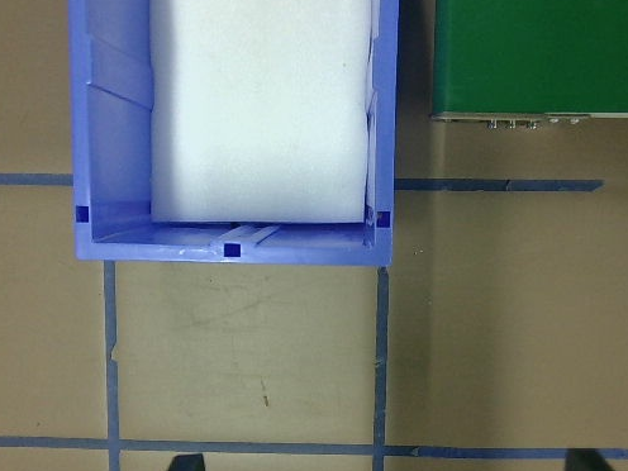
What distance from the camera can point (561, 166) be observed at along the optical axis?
48.5cm

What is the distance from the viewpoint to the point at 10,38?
1.676ft

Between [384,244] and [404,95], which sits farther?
[404,95]

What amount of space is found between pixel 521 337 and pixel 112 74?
15.21 inches

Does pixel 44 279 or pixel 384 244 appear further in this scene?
pixel 44 279

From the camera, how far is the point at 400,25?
0.484 m

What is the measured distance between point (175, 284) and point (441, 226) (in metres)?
0.237

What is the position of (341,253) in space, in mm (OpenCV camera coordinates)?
(18, 12, 380)

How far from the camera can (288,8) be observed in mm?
460

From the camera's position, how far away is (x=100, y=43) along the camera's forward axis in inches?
15.58

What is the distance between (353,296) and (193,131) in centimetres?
19.2

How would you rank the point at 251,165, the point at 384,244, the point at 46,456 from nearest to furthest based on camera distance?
the point at 384,244, the point at 251,165, the point at 46,456

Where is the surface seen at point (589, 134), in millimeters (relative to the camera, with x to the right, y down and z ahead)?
(229, -84, 481)

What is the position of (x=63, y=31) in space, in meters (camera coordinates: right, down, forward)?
(-0.210, -0.172, 0.507)

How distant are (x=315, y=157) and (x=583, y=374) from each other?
299 millimetres

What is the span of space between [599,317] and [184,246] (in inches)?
13.92

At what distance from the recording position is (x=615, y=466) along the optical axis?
505 mm

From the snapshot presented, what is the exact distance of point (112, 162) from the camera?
1.357 ft

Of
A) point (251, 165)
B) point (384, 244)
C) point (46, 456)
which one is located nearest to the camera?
point (384, 244)

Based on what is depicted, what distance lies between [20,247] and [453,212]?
380mm

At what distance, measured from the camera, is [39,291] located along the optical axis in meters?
0.530

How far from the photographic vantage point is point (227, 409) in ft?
1.730

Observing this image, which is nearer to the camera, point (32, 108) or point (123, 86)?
point (123, 86)
